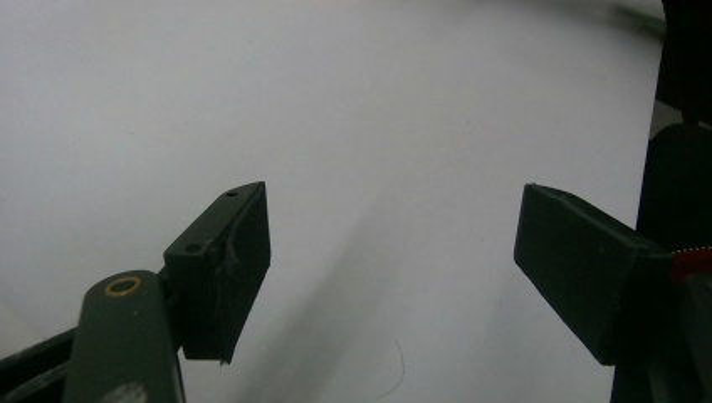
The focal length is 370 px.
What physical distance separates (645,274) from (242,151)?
165 millimetres

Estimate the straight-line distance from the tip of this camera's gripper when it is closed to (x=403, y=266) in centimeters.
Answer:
5.8

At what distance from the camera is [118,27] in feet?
0.73

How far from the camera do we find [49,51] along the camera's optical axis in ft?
0.67

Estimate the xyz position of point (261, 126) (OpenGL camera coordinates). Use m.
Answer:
(-0.051, 0.040, -0.194)

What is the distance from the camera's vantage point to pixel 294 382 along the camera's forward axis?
0.425ft

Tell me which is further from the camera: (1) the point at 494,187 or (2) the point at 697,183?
(2) the point at 697,183

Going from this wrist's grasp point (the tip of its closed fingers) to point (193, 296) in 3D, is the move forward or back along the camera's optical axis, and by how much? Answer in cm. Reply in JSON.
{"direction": "back", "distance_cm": 4.2}

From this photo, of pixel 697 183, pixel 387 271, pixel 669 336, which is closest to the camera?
pixel 669 336

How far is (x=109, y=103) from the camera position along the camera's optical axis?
0.19 m

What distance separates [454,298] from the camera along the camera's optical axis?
0.16 m

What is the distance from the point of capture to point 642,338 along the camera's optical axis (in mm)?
67

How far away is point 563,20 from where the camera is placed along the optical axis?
305mm

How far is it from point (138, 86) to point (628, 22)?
0.39m

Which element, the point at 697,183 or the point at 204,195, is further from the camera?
the point at 697,183

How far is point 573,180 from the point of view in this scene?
20.5 cm

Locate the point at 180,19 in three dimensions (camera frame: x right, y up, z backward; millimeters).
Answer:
(-114, 119, -235)

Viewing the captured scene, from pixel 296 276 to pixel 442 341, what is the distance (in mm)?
65

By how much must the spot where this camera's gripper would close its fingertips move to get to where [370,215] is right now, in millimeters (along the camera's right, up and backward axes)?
(-3, -5, -62)

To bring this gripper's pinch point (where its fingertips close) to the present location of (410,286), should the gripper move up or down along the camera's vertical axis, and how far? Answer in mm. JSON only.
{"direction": "down", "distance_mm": 34}

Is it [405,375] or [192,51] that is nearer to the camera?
[405,375]

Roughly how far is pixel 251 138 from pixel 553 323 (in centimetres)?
16.7

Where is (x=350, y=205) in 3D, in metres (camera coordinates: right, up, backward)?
(-0.003, -0.002, -0.175)

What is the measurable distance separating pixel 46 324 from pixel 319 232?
10.4 cm

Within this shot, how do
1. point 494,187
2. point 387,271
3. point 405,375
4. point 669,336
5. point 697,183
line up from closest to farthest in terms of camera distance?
point 669,336, point 405,375, point 387,271, point 494,187, point 697,183

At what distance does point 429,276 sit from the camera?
160 millimetres
